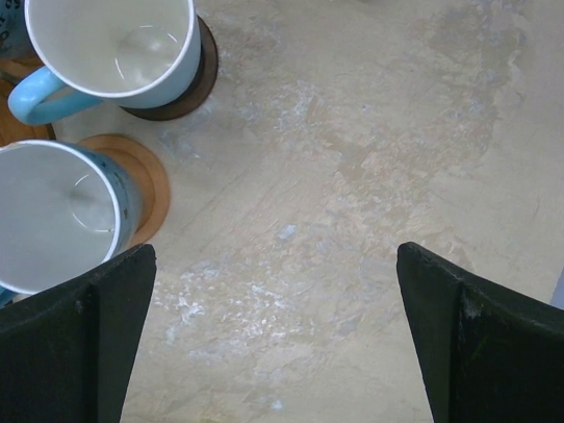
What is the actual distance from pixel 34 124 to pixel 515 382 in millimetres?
250

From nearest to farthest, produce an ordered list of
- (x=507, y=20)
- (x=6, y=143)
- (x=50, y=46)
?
(x=50, y=46)
(x=6, y=143)
(x=507, y=20)

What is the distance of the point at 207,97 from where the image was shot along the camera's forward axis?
0.316 m

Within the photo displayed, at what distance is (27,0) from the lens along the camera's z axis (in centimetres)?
19.5

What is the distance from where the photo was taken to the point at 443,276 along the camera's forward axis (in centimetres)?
10.9

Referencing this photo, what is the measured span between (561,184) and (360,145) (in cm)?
18.4

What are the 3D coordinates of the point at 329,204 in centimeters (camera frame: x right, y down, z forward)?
(3.9, -0.6, 33.6)

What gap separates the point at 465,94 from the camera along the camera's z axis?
33.7 centimetres

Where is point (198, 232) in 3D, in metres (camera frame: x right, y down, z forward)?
(-0.067, 0.017, 0.327)

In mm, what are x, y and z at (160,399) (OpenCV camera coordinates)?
(-101, 156, 339)

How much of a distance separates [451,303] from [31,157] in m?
0.224

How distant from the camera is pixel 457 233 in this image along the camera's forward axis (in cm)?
35.0

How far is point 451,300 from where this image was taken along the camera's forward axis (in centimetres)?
10.4

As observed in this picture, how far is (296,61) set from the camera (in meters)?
0.320

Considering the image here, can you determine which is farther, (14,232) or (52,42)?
(14,232)

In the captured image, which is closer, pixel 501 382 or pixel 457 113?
pixel 501 382

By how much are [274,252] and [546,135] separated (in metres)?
0.254

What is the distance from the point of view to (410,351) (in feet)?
1.171

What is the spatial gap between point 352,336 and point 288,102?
202 millimetres

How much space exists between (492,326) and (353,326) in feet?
0.904

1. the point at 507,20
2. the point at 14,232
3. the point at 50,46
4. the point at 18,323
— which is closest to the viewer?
the point at 18,323

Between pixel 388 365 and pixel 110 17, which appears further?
pixel 388 365

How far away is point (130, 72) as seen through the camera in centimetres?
29.9
